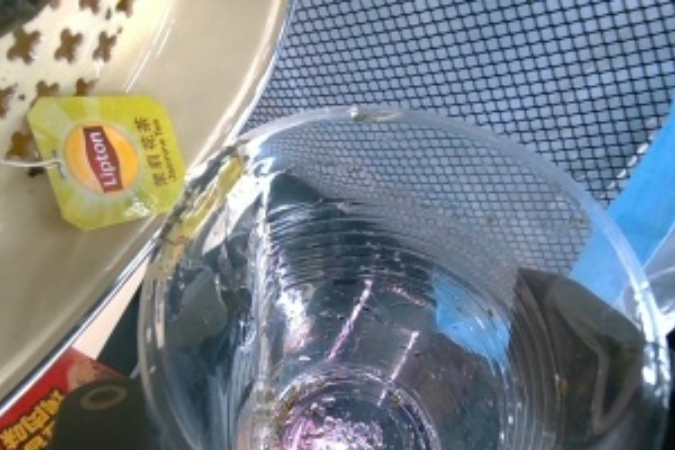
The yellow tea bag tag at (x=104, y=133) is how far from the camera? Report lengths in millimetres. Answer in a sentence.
The yellow tea bag tag at (x=104, y=133) appears at a camera distance of 112 mm.
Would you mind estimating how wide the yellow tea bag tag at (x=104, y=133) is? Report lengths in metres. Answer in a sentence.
The estimated width of the yellow tea bag tag at (x=104, y=133) is 0.031 m.
